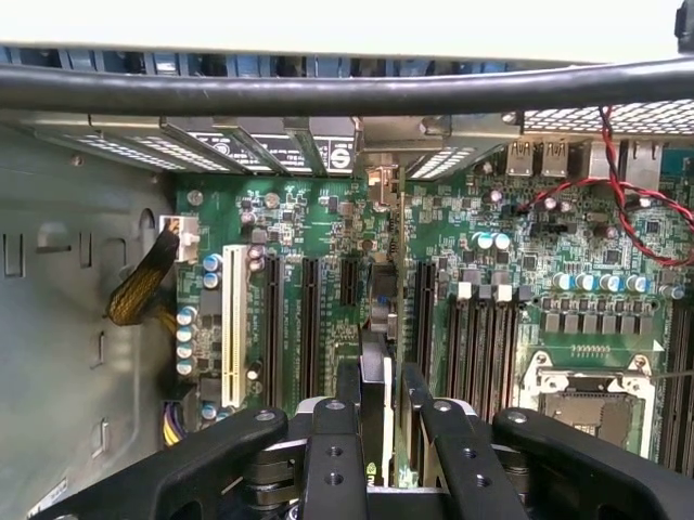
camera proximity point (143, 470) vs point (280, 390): Point (143, 470)
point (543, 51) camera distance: 7.8 cm
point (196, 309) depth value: 23.5 cm
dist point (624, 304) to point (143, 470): 24.5 cm
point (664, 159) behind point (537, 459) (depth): 12.3 cm
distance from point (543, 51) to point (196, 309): 20.7 cm
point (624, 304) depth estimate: 23.3 cm
